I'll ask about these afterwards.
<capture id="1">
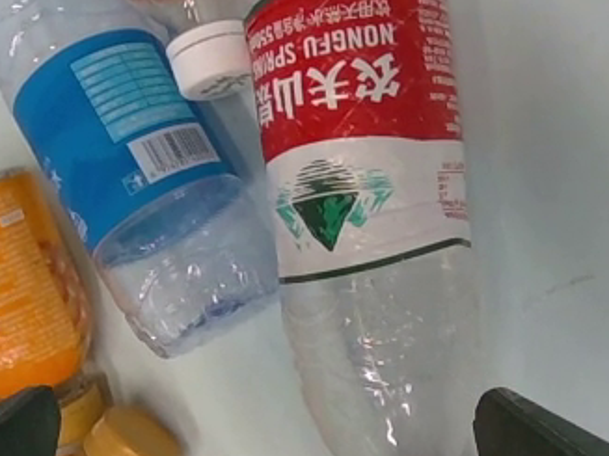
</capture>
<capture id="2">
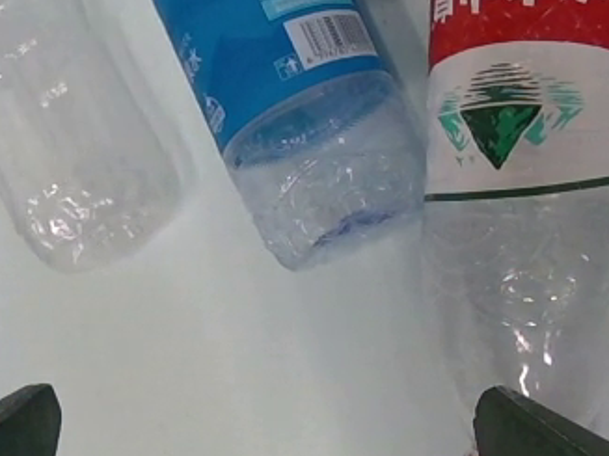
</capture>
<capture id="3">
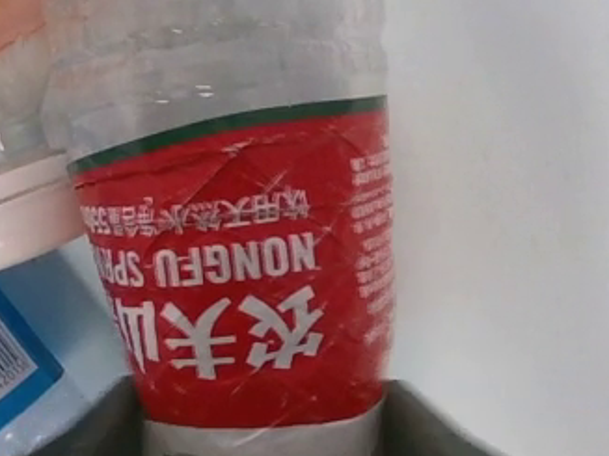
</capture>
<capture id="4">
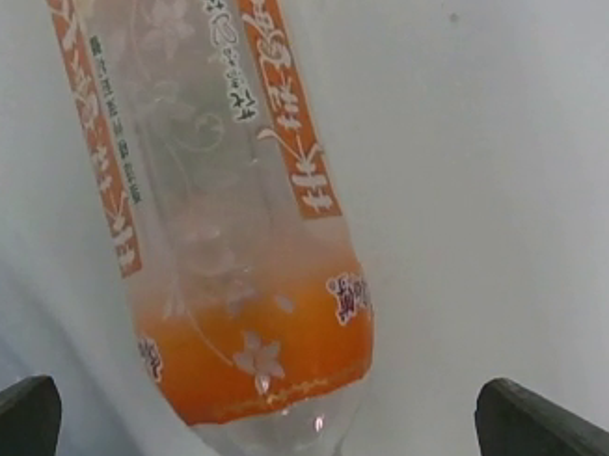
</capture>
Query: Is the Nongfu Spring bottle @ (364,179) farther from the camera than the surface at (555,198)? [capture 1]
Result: no
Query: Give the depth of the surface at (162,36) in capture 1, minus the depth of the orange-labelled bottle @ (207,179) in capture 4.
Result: 9.4 cm
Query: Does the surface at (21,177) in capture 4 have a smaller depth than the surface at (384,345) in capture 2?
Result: yes
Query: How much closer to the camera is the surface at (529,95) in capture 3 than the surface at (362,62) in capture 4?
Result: 6.5 cm
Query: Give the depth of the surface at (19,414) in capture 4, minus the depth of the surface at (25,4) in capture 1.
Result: -13.9 cm
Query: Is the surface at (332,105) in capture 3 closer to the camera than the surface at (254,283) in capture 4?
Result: yes
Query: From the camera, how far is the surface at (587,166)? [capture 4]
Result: 23.3 cm
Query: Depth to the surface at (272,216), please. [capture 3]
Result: 11.8 cm
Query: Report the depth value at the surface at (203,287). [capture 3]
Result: 11.9 cm
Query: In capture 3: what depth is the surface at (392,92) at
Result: 17.4 cm
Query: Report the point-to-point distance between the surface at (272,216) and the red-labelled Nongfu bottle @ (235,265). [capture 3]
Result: 1.0 cm
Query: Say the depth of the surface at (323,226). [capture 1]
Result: 21.1 cm
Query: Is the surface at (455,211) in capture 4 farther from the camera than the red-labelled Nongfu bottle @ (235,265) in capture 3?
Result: yes
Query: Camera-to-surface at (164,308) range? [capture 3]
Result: 12.1 cm
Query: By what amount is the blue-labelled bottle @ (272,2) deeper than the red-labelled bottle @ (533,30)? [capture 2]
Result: 4.2 cm
